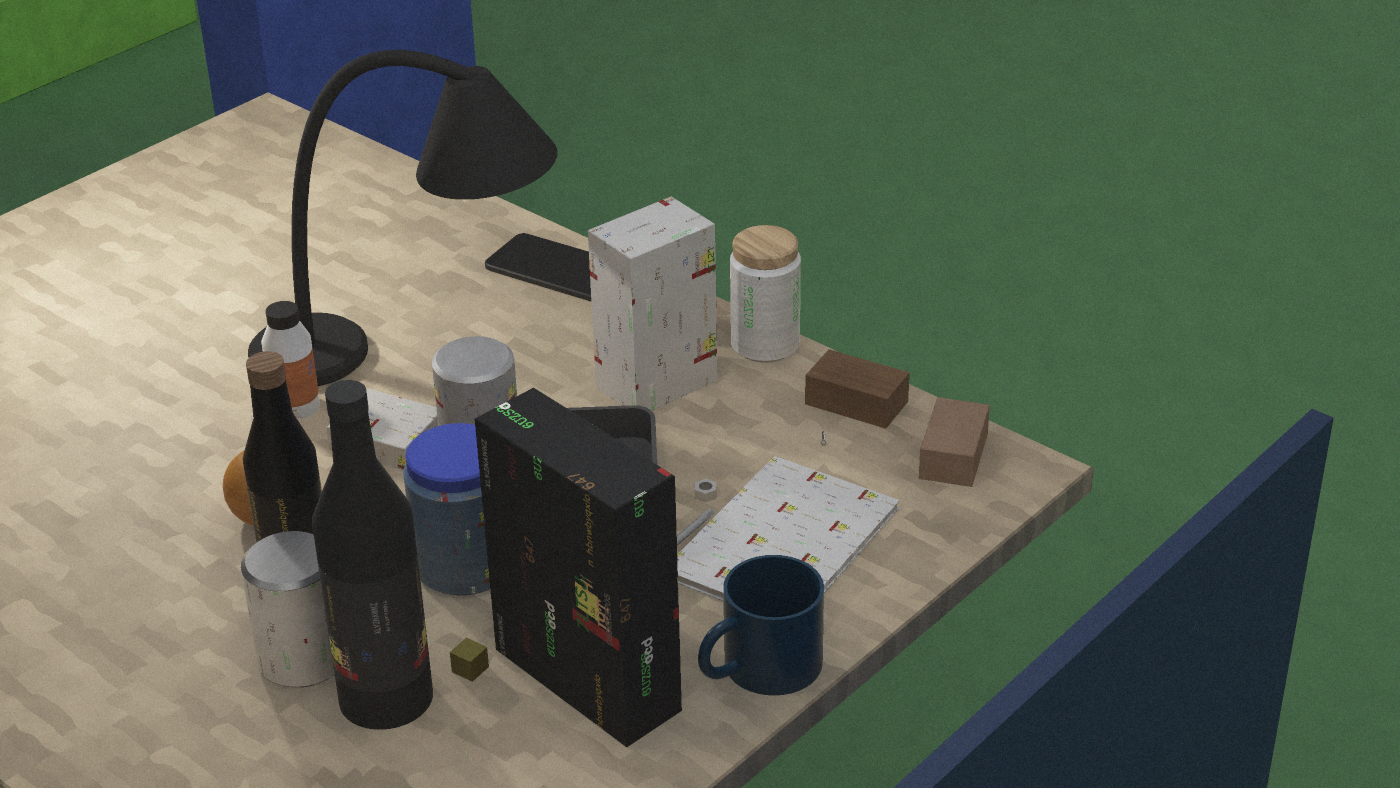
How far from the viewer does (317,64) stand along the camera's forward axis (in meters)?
3.318

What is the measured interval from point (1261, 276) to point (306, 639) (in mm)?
2418

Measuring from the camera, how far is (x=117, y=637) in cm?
186.0

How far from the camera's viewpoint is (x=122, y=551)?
1954 millimetres

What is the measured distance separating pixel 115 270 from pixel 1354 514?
1.845 meters

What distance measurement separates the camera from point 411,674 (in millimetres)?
1746

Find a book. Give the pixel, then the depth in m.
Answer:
[786,526], 1.951 m

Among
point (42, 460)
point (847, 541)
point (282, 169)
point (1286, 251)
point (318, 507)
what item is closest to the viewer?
point (318, 507)

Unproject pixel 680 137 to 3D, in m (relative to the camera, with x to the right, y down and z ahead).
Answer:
(-0.037, -0.489, 4.231)

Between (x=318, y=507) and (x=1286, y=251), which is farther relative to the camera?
(x=1286, y=251)

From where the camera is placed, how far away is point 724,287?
379.1 centimetres

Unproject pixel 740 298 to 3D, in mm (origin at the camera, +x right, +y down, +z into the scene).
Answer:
(39, -92, 2141)

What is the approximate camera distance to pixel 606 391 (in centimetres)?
213.4

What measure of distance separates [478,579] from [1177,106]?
2754 millimetres

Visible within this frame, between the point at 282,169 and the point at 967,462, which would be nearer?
the point at 967,462

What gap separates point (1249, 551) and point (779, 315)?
1.779 feet

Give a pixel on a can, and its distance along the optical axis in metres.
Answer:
(287, 610), 1.753 metres

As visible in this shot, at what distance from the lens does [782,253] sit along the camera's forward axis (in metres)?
2.112

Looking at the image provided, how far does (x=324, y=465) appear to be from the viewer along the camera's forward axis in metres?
2.052
